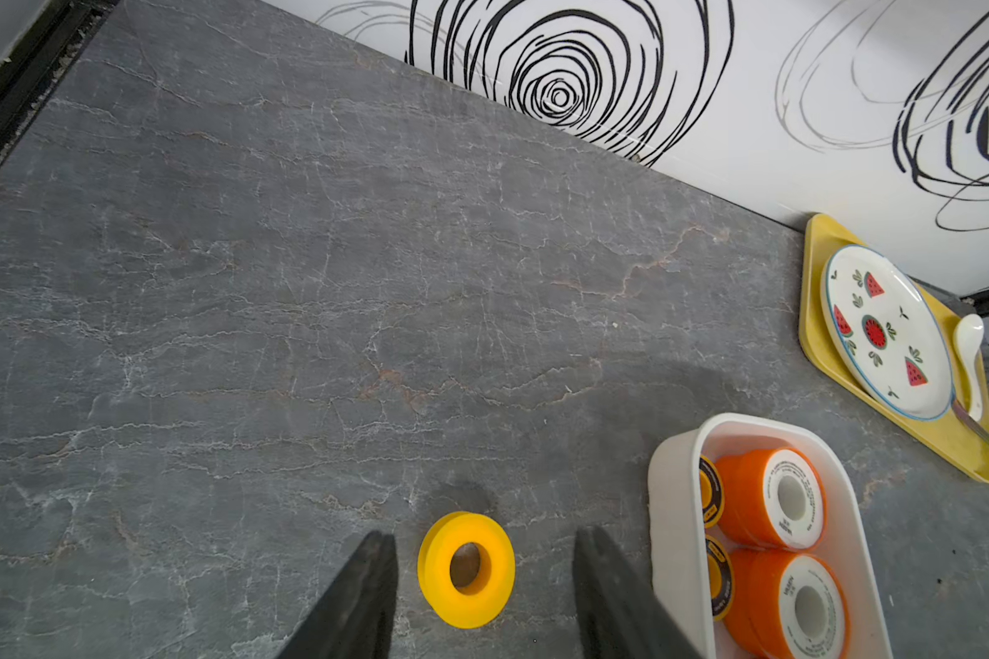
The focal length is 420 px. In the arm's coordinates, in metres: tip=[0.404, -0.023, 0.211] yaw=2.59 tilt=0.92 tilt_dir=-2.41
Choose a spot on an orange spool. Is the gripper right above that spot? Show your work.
Orange spool: at (773, 514)
Where the gripper would land: (373, 516)
Error right in the picture ≈ 0.293 m
Error up in the picture ≈ -0.001 m
Picture right, in the arm's axes = (cos(yaw), sin(yaw)) = (cos(2.59), sin(2.59)) = (-0.852, 0.524)
Picture up, in the arm's axes = (-sin(yaw), cos(yaw)) = (-0.524, -0.852)
Move = error right * picture right + error up * picture up = 0.293 * (-0.852, 0.524) + (-0.001) * (-0.524, -0.852) = (-0.249, 0.154) m
Goal = tip + move = (0.404, -0.023) + (-0.249, 0.154) = (0.155, 0.131) m
Length of the move = sqrt((-0.249)^2 + 0.154^2) = 0.293 m
Lined up (within 0.02 m)? 0.293 >= 0.02, so no
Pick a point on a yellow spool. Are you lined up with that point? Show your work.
Yellow spool: at (469, 606)
Where the gripper would land: (373, 516)
Error right in the picture ≈ 0.058 m
Error up in the picture ≈ -0.045 m
Picture right, in the arm's axes = (cos(yaw), sin(yaw)) = (cos(2.59), sin(2.59)) = (-0.852, 0.524)
Picture up, in the arm's axes = (-sin(yaw), cos(yaw)) = (-0.524, -0.852)
Move = error right * picture right + error up * picture up = 0.058 * (-0.852, 0.524) + (-0.045) * (-0.524, -0.852) = (-0.026, 0.069) m
Goal = tip + move = (0.404, -0.023) + (-0.026, 0.069) = (0.378, 0.046) m
Length of the move = sqrt((-0.026)^2 + 0.069^2) = 0.074 m
Lined up (within 0.02 m)? 0.074 >= 0.02, so no
